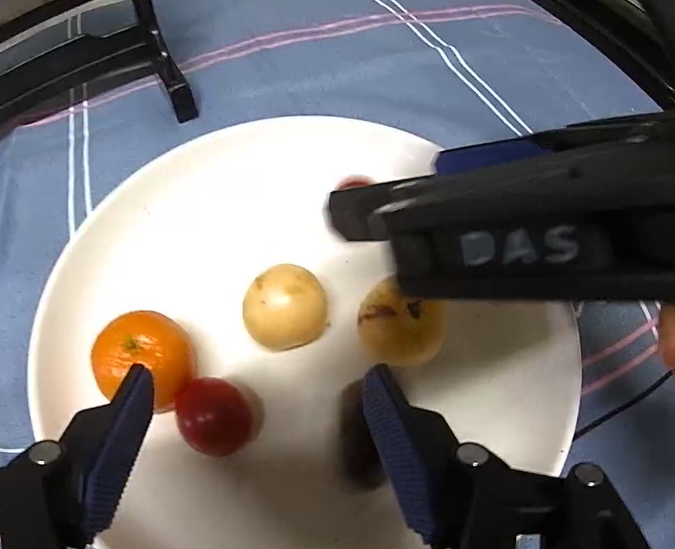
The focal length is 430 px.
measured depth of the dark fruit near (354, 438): 0.177 metres
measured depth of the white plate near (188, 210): 0.222 metres
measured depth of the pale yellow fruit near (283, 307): 0.174 metres
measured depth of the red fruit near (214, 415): 0.152 metres
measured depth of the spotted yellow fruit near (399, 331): 0.174 metres
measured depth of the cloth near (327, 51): 0.316 metres
